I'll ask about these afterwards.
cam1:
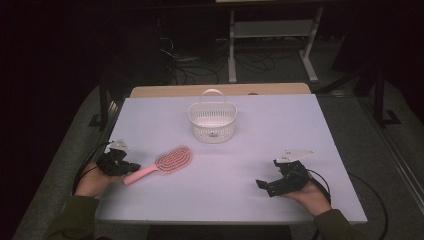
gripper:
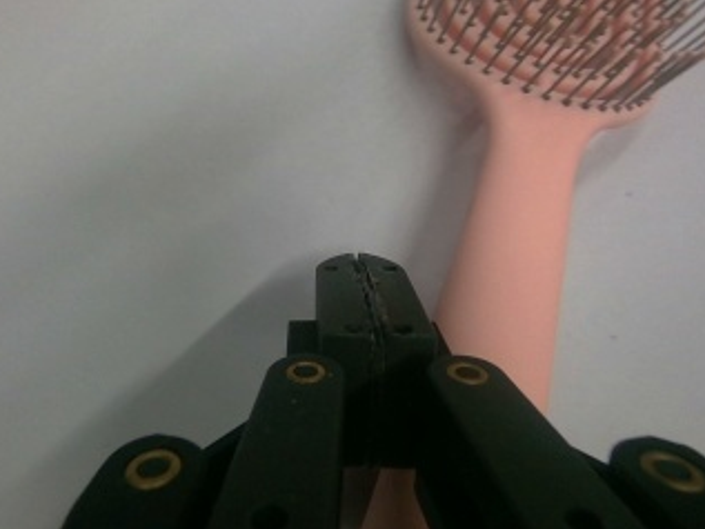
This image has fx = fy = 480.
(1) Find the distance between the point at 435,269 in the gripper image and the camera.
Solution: 4.6 inches
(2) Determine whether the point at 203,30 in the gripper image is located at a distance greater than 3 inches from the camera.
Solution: yes
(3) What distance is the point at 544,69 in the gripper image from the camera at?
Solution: 4.6 inches
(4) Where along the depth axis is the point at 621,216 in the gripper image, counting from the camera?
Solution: 5.4 inches
